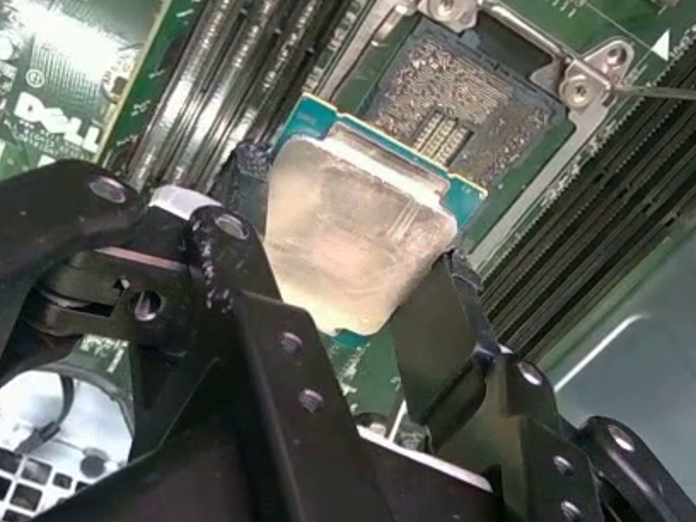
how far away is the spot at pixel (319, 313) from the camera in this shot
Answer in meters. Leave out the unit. 0.158
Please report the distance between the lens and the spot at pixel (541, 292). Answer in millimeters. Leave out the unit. 236
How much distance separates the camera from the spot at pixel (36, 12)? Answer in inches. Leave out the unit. 7.0
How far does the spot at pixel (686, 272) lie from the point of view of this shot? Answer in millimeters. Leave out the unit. 225
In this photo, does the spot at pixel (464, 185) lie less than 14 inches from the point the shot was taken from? Yes.
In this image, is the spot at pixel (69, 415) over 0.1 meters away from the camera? Yes.
